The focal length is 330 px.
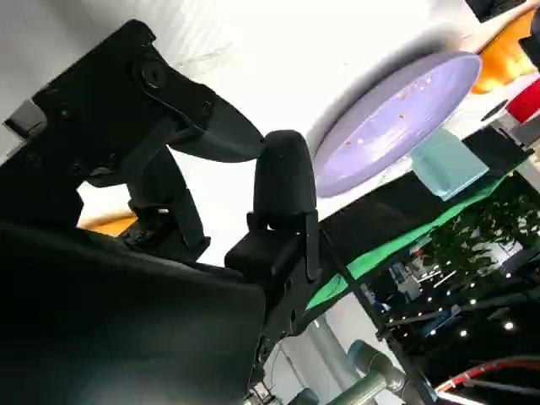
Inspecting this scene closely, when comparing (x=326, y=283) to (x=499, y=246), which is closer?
(x=326, y=283)

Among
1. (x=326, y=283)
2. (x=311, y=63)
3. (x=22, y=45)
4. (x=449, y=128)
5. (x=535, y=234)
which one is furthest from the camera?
(x=535, y=234)

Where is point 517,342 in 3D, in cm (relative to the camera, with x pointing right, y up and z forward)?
(306.2, -170.4, 405.2)

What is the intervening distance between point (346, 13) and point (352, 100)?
9.8cm

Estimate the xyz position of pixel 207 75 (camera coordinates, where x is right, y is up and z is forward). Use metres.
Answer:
(-0.031, 0.064, 0.163)

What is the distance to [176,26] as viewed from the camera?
132mm

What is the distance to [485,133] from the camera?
108.2 centimetres

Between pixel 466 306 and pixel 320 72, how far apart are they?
18.335ft

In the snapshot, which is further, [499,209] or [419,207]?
[499,209]

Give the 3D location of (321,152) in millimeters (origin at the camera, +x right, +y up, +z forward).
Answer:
(46, 47, 294)

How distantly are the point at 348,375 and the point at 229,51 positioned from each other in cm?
166.6

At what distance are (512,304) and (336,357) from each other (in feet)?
12.995

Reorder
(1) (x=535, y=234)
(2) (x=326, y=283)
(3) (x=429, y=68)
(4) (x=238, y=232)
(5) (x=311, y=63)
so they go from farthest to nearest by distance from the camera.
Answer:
(1) (x=535, y=234) > (2) (x=326, y=283) > (4) (x=238, y=232) > (3) (x=429, y=68) > (5) (x=311, y=63)

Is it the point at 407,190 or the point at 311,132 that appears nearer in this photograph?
the point at 311,132

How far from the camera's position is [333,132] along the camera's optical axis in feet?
0.911

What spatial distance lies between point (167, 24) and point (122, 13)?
1.7cm

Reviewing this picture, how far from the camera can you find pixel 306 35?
17.8cm

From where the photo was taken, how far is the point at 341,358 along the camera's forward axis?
5.139 feet

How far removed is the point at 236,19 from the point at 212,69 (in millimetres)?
26

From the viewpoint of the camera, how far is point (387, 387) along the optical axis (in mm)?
1303

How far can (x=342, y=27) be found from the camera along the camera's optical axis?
0.188 meters

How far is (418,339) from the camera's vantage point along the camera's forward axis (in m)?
5.156

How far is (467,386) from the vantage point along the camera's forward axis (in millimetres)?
4361
